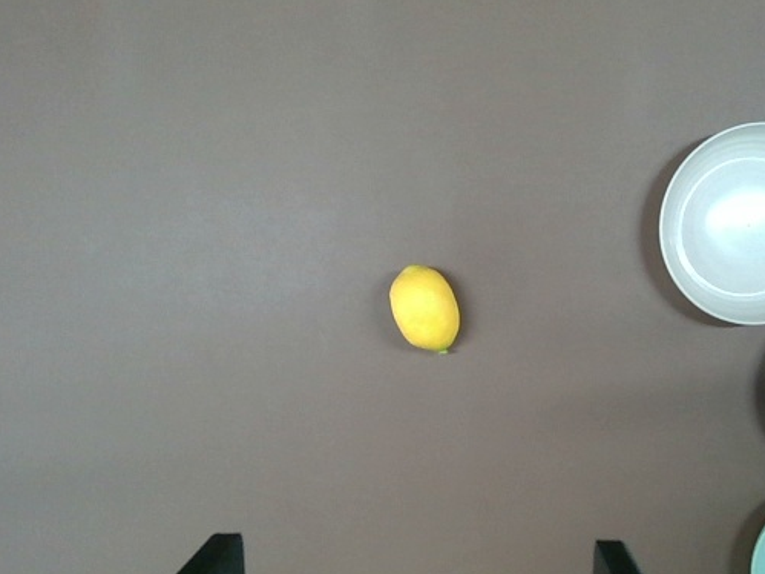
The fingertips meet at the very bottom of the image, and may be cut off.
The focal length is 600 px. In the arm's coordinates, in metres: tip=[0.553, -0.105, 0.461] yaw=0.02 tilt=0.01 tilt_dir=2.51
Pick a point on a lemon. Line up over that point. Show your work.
Lemon: at (423, 300)
Where the gripper would land: (453, 368)
Gap right in the picture ~ -0.025 m
Gap up in the picture ~ 0.073 m
Picture right, in the arm's axes = (cos(yaw), sin(yaw)) = (cos(0.02), sin(0.02)) = (1.000, 0.020)
Picture up, in the arm's axes = (-sin(yaw), cos(yaw)) = (-0.020, 1.000)
Move = gap right * picture right + gap up * picture up = -0.025 * (1.000, 0.020) + 0.073 * (-0.020, 1.000) = (-0.026, 0.072) m
Goal = tip + move = (0.553, -0.105) + (-0.026, 0.072) = (0.527, -0.033) m
Length of the move = sqrt((-0.026)**2 + 0.072**2) = 0.077 m
Lined up to begin with (within 0.02 m)? 0.077 >= 0.02, so no
